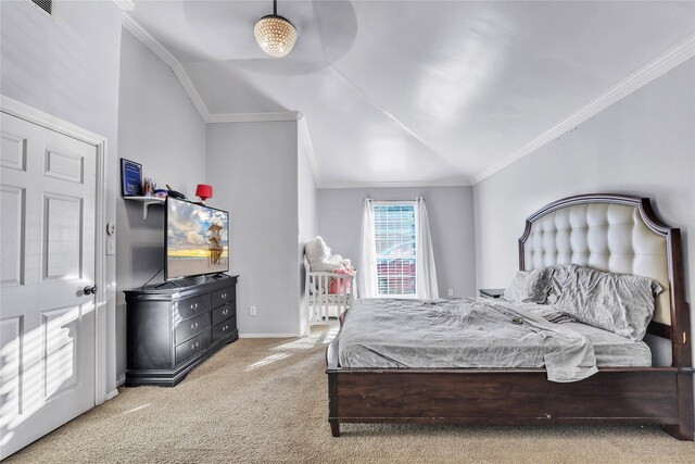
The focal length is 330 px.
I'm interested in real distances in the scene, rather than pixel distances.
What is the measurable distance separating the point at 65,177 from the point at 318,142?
3120mm

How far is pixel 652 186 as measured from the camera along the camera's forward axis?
1973mm

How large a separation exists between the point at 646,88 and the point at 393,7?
1.68 metres

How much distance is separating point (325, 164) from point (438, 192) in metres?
2.07

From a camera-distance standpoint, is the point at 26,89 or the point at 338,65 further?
the point at 338,65

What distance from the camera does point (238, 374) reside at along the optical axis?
2.85 meters

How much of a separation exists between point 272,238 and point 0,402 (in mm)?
2625

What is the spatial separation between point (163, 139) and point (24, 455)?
2.63 meters

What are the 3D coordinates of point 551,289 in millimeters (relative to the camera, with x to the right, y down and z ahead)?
(1676, 474, 2684)

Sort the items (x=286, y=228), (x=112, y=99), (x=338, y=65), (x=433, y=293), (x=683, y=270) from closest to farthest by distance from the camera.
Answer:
(x=683, y=270) → (x=112, y=99) → (x=338, y=65) → (x=286, y=228) → (x=433, y=293)

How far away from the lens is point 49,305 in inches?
77.8

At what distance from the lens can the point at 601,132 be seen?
2.40 metres

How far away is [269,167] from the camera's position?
4078 millimetres

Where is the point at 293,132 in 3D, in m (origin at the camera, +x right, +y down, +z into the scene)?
(-0.68, -1.26, 4.10)

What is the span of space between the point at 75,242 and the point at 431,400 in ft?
8.11

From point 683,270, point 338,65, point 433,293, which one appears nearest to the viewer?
point 683,270

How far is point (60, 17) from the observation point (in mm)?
2064

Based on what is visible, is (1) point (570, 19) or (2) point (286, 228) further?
(2) point (286, 228)

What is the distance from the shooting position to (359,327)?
215 cm

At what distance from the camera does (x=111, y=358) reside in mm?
2414

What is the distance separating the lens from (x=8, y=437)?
1.74 metres

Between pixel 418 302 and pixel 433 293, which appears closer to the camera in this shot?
pixel 418 302

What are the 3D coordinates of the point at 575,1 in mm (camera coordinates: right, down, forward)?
(1226, -1240, 1757)
